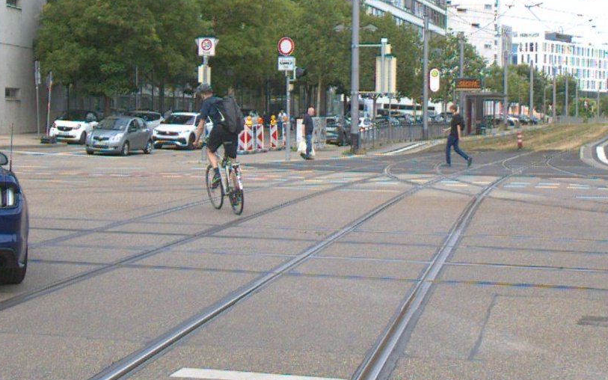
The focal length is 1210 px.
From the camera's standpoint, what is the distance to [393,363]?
7.48 m

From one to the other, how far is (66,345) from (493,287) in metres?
4.44

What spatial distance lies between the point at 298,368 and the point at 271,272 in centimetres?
439

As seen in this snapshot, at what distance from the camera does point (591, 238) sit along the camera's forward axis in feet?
51.0

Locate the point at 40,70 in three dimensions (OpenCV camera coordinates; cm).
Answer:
(-1222, -526, 5529)

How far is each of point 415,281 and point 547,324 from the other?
2271mm

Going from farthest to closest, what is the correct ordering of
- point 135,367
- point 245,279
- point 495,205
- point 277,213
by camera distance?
point 495,205
point 277,213
point 245,279
point 135,367

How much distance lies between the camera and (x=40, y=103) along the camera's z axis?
2486 inches

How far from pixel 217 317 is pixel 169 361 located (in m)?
1.71

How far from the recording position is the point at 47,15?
191 feet

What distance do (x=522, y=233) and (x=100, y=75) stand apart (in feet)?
157

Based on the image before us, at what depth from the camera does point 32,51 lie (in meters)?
61.4

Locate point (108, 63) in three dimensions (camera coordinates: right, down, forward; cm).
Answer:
(-951, -588, 5836)

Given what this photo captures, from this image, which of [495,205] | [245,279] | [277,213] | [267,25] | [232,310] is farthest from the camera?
[267,25]

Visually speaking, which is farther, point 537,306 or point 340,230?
point 340,230

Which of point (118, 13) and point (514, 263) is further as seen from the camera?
point (118, 13)

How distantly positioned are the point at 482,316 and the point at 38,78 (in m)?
48.3

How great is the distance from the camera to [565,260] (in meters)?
12.9

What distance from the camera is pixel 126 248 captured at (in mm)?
13630

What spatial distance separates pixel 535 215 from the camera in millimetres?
18983

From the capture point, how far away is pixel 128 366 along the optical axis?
24.4 feet

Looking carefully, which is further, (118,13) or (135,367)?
(118,13)

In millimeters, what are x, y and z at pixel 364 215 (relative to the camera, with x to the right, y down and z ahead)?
(937, 363, 18748)
